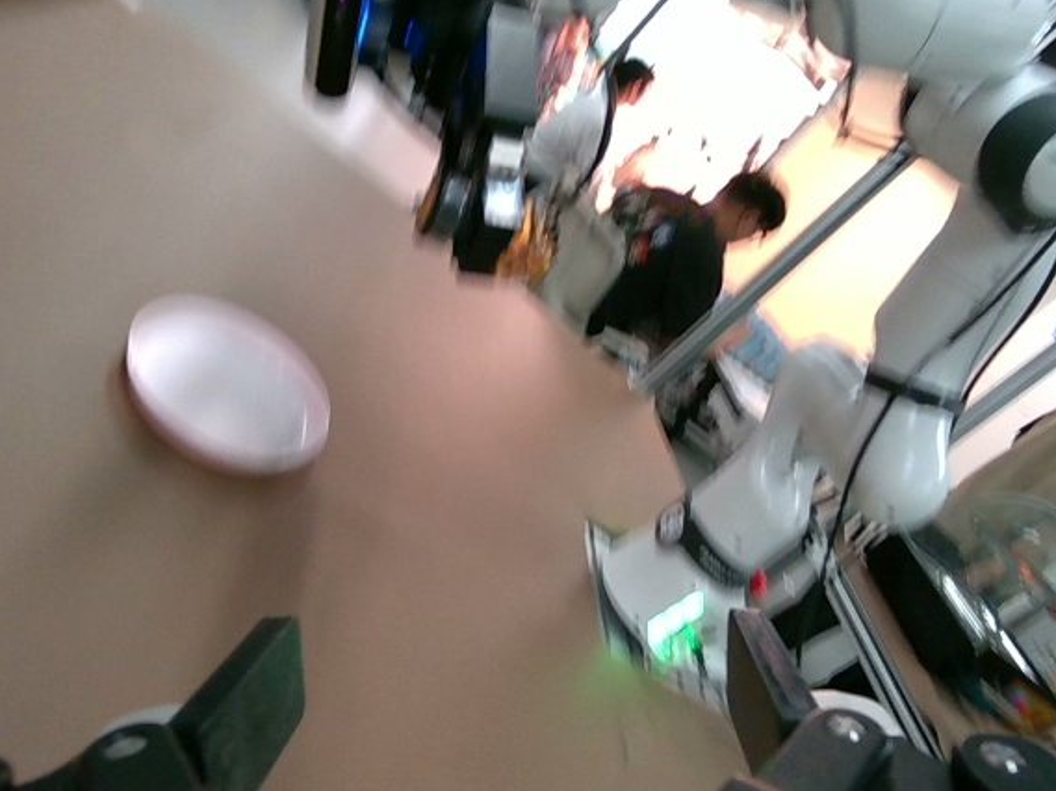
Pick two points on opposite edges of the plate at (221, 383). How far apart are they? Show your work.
True span ~ 18.7 cm
Opposite edges: (128, 338), (326, 437)
Span in the image = sqrt((326 - 128)**2 + (437 - 338)**2) = 221 px
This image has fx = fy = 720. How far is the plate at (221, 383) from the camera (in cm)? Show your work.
Depth = focal length * true span / span in the image = 720 * 18.7 / 221 = 60.9 cm
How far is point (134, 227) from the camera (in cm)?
74.7
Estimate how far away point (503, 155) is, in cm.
36.7
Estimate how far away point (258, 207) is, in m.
0.964
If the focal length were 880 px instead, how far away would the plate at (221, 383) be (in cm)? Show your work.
Depth = focal length * true span / span in the image = 880 * 18.7 / 221 = 74.5 cm
